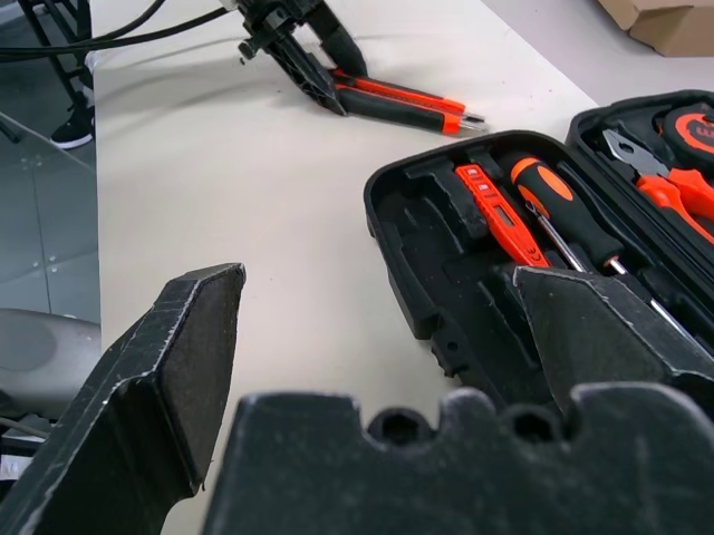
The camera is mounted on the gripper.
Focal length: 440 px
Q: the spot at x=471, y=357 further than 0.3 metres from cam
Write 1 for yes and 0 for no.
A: 0
